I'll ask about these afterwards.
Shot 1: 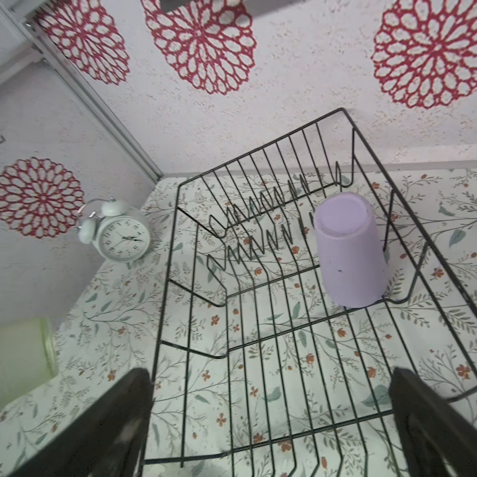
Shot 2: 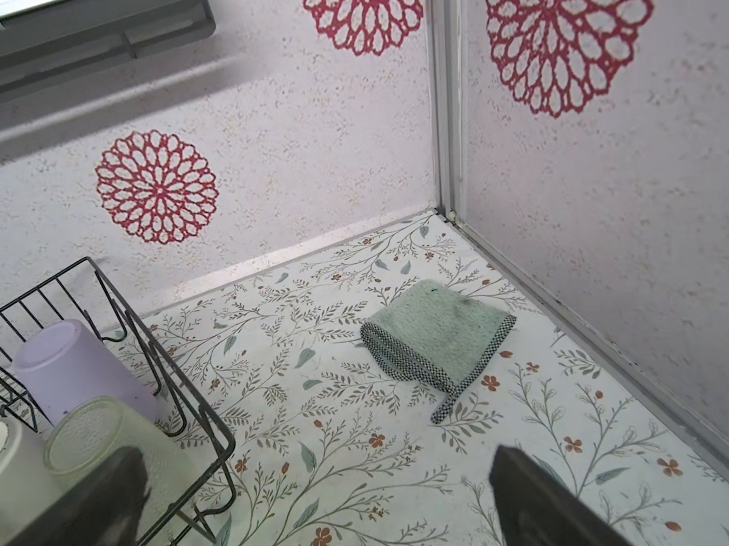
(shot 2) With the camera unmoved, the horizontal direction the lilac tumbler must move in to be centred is right.
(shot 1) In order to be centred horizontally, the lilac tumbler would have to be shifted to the left.
